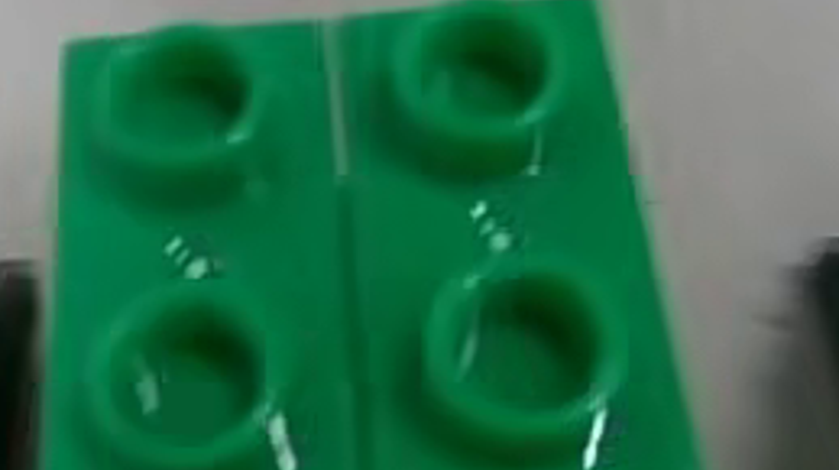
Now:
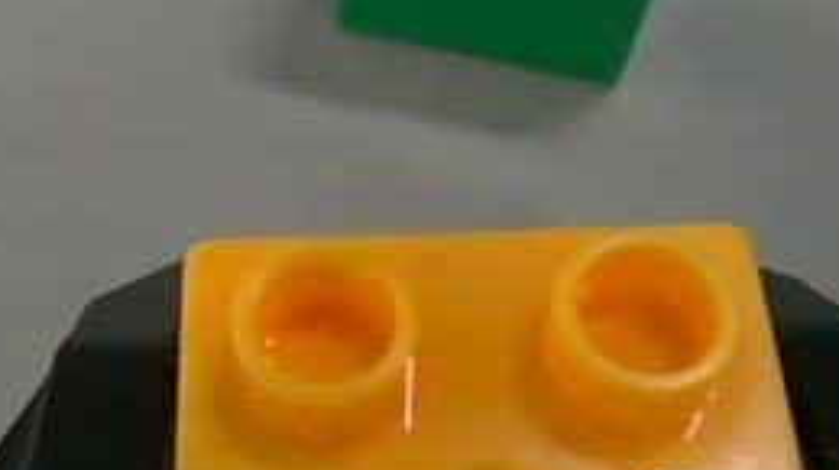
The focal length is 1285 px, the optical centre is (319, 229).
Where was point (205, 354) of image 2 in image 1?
moved
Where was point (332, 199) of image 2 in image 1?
out of view
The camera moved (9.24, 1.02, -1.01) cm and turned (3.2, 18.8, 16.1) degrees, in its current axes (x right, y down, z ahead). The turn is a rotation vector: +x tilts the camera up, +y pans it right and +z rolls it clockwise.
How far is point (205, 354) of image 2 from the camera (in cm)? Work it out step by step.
Match in image 1: it moved, so can't triangulate
Depth by eye ≈ 7.3 cm
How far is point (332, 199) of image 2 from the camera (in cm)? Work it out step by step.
Match in image 1: out of view, so can't triangulate
Depth by eye ≈ 12.4 cm
